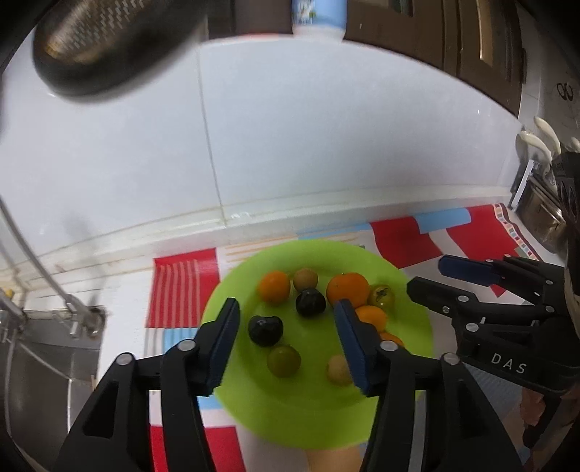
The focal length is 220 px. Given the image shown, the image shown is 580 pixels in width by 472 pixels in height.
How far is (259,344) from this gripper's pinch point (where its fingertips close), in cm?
6.9

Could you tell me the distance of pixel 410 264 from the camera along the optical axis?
257 millimetres

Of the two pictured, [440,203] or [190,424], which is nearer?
[190,424]

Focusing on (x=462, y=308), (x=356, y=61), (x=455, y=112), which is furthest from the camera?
(x=455, y=112)

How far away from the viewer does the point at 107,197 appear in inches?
7.68

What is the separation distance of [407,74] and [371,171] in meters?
0.141

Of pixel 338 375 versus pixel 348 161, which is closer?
pixel 338 375

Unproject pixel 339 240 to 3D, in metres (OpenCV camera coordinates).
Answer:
(0.066, -0.007, 0.273)

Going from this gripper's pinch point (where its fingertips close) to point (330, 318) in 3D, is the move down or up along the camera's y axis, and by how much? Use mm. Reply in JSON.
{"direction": "down", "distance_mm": 35}

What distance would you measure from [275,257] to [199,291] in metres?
0.092

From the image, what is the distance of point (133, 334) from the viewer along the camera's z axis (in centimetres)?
19.0

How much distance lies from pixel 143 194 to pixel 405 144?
1.077ft

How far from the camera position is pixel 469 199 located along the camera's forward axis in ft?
1.048

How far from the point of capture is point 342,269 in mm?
240

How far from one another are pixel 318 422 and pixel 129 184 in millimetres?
291

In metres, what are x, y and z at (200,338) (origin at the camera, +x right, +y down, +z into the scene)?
(-0.037, 0.039, 0.084)

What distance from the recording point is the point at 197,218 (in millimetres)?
249

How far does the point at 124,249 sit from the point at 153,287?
0.074m

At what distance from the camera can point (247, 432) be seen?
13.1 cm

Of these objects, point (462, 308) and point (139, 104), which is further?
point (139, 104)

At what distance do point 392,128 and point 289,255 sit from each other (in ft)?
0.658

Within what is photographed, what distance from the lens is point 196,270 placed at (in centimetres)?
24.1

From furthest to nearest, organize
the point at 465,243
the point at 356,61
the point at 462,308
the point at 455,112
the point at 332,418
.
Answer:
the point at 465,243 → the point at 455,112 → the point at 356,61 → the point at 332,418 → the point at 462,308

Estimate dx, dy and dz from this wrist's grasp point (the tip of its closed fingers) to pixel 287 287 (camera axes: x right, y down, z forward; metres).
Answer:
(0.001, 0.005, 0.082)

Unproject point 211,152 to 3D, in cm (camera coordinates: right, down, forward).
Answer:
(-7.8, -9.6, 20.4)

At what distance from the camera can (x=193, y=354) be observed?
2.86 inches

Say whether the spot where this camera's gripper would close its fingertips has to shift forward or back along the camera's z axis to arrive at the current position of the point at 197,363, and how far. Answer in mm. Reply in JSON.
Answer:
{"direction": "back", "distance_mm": 58}
